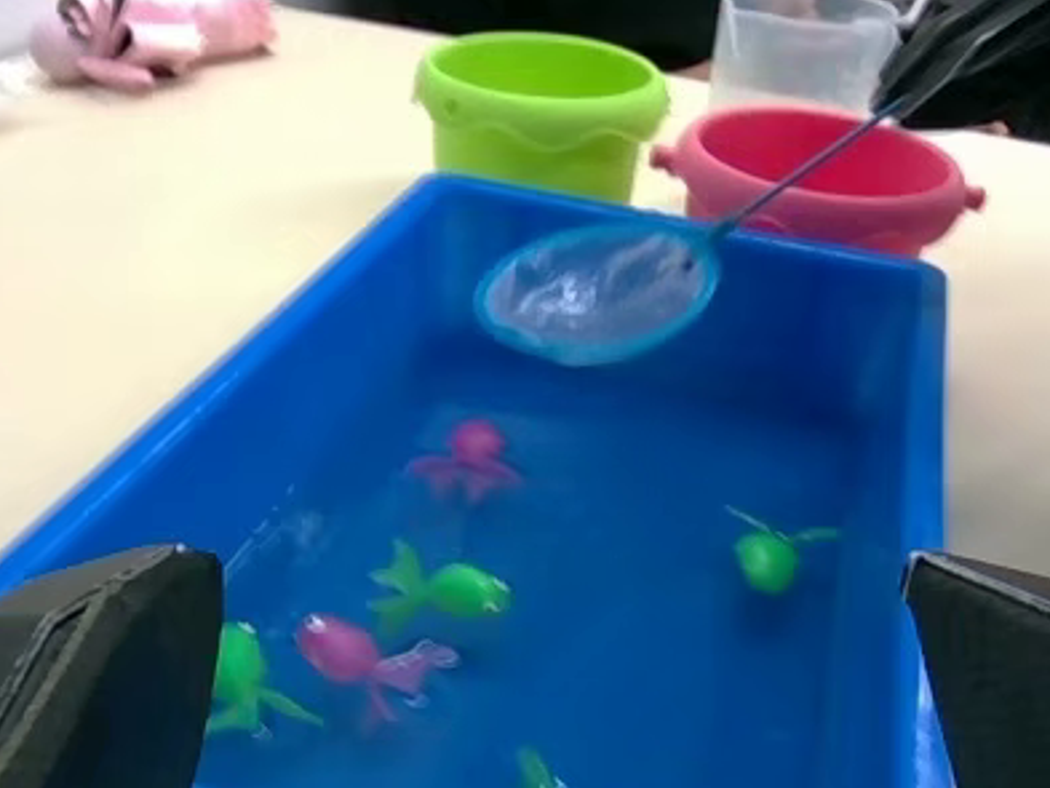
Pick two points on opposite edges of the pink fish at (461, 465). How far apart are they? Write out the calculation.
Physical size ≈ 2.8 cm
Opposite edges: (428, 480), (504, 447)
Size in pixels = √((504 - 428)² + (480 - 447)²) = 83 px
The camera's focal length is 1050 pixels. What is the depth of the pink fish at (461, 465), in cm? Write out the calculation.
Depth = focal length × physical size / size in pixels = 1050 × 2.8 / 83 = 35.4 cm
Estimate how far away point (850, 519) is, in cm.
32.4
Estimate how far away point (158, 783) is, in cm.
8.0
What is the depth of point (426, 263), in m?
0.373
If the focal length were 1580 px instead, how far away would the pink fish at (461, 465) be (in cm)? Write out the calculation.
Depth = focal length × physical size / size in pixels = 1580 × 2.8 / 83 = 53.3 cm
